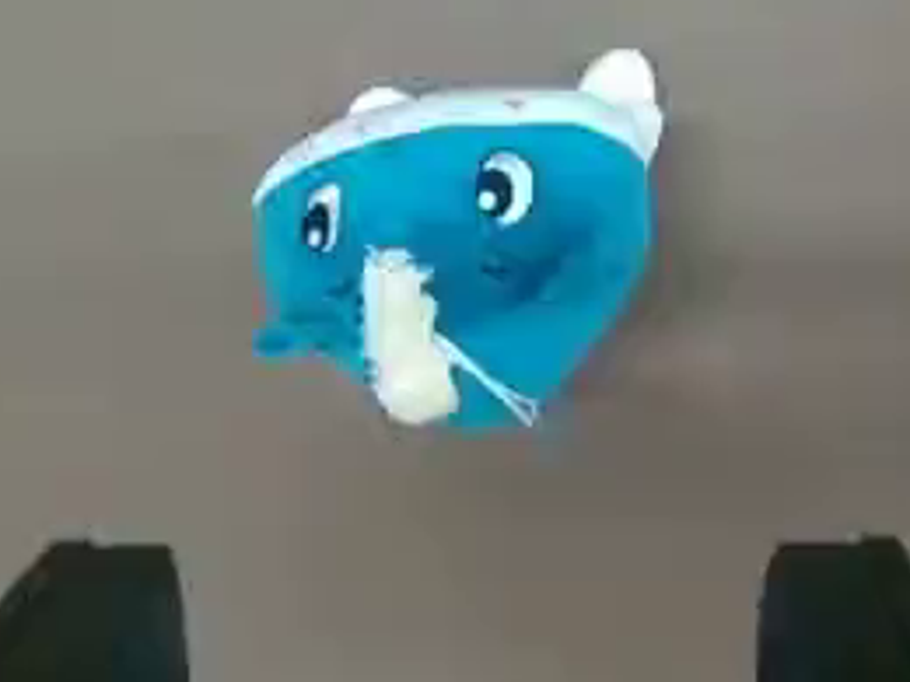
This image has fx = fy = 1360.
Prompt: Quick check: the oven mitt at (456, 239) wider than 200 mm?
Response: No

